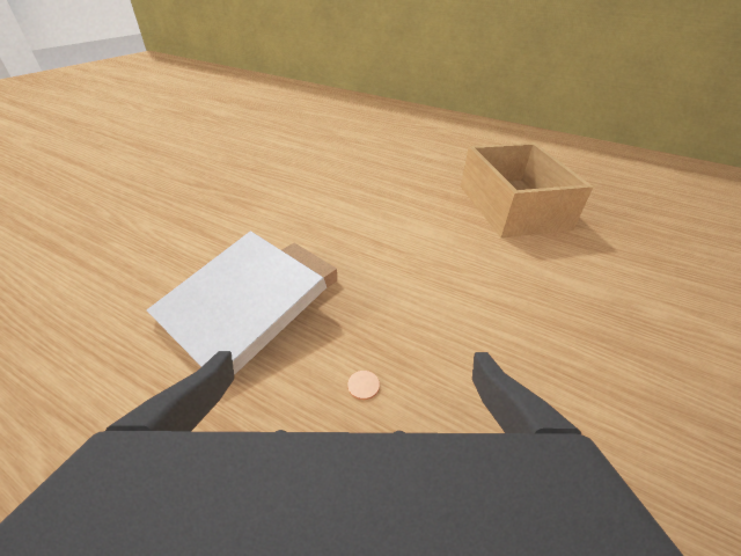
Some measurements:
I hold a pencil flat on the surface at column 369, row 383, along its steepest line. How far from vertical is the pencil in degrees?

90 degrees

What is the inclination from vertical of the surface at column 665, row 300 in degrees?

90 degrees

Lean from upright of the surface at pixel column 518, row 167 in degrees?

0 degrees

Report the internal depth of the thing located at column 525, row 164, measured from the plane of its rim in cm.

4.2 cm

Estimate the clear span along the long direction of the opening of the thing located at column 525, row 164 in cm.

9.0 cm

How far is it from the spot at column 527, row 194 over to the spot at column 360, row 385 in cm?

21.8 cm

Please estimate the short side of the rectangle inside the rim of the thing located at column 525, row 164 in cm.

6.7 cm

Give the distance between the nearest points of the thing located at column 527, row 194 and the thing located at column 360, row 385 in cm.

19.2 cm

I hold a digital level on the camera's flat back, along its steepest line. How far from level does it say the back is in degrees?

48 degrees

